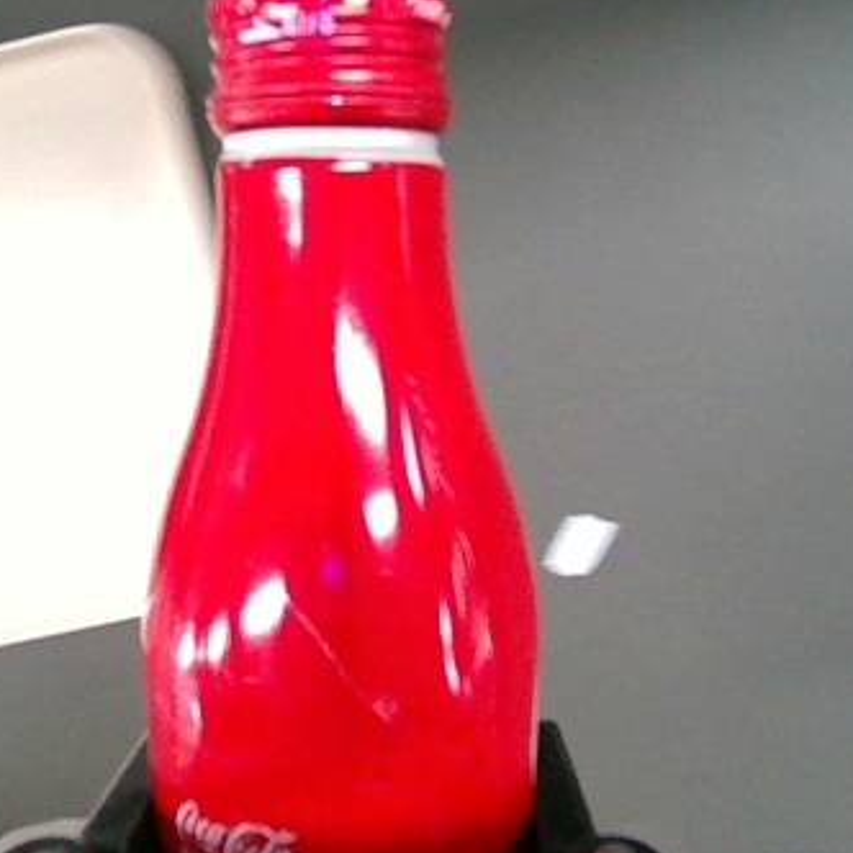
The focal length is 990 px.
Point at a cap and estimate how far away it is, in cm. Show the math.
Location: (322, 42)
Endpoints: (212, 46), (441, 44)
Apparent size = √((441 - 212)² + (46 - 44)²) = 229 px
Actual size ≈ 2.7 cm
Depth = focal length · actual size / apparent size = 990 · 2.7 / 229 = 11.7 cm
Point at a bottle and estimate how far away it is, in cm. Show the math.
Location: (337, 628)
Endpoints: (170, 502), (512, 502)
Apparent size = 512 - 170 = 342 px
Actual size ≈ 4.1 cm
Depth = focal length · actual size / apparent size = 990 · 4.1 / 342 = 11.9 cm
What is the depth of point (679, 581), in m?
0.47
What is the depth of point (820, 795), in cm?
49.0
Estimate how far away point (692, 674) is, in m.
0.48
